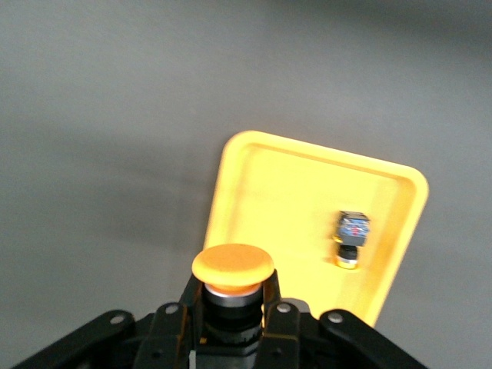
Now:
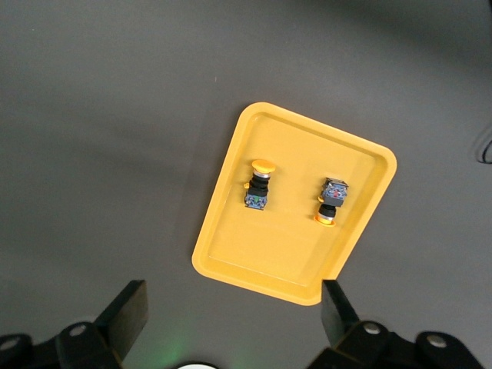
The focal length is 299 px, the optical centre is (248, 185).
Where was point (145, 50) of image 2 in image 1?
[109, 88]
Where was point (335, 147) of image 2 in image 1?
[347, 173]
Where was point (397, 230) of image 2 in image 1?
[439, 265]
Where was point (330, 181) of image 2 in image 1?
[346, 216]
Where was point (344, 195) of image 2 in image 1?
[366, 231]
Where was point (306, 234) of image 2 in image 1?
[325, 280]
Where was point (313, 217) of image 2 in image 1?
[331, 260]
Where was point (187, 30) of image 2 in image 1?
[154, 59]
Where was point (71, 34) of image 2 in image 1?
[25, 82]
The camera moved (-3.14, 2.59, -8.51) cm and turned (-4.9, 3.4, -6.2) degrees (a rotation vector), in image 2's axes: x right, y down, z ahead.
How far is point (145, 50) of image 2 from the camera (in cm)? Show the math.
Same point in image 1: (109, 88)
Lens distortion: small
Without the rotation = (109, 88) rotated by (4.9, -3.4, 6.2) degrees = (95, 39)
Parallax in x = 95 - 145 = -50 px
Pixels from centre = 95 - 248 = -153 px
Depth = (focal length × move right - pixels from centre × move ahead) / parallax = (299 × (-3.14) - (-153) × (-8.51)) / (-50) = (-938.86 - 1302.03) / (-50) = -2240.89 / (-50) = 44.8 cm
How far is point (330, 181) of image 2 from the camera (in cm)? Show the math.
Same point in image 1: (346, 216)
Lens distortion: small
Without the rotation = (346, 216) rotated by (4.9, -3.4, 6.2) degrees = (324, 199)
Parallax in y = 199 - 181 = 18 px
Pixels from centre = 199 - 185 = 14 px
Depth = (focal length × move down - pixels from centre × move ahead) / parallax = (299 × 2.59 - 14 × (-8.51)) / 18 = (774.41 - (-119.14)) / 18 = 893.55 / 18 = 49.6 cm
